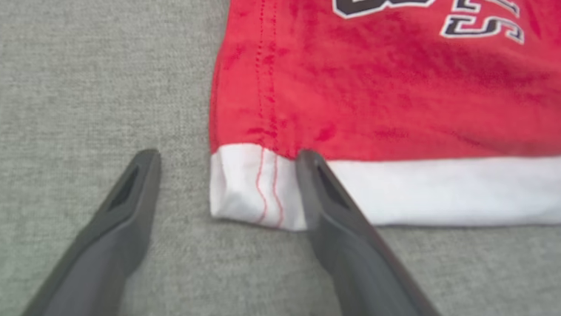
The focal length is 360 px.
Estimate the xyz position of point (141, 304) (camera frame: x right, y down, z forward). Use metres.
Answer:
(-0.031, 0.033, 0.081)

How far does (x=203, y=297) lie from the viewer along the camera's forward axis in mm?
85

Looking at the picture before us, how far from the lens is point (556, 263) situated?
110mm

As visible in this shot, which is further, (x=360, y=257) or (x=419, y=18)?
(x=419, y=18)

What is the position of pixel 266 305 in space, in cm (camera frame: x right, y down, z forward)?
(-0.3, 3.5, 8.7)

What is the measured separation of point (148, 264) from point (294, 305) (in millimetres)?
36

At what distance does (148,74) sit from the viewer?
115 millimetres

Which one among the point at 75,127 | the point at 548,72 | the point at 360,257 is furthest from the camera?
the point at 548,72

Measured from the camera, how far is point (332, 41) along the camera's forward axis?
123mm

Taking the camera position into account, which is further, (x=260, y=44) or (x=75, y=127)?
(x=260, y=44)

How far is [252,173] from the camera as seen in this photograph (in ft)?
0.326

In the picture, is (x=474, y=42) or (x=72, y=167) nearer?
(x=72, y=167)

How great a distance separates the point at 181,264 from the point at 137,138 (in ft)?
0.126

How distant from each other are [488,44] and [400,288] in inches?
3.46

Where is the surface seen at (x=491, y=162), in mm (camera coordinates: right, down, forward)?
(64, 1, 118)

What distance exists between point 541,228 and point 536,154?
23mm

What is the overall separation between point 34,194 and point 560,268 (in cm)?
14.5

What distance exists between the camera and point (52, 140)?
9.5 centimetres

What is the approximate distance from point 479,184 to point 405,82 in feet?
0.123

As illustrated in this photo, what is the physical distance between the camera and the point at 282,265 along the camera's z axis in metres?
0.092

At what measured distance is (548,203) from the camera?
0.117 m

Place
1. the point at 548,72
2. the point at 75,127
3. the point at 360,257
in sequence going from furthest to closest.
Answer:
the point at 548,72
the point at 75,127
the point at 360,257

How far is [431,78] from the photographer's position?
0.119 meters
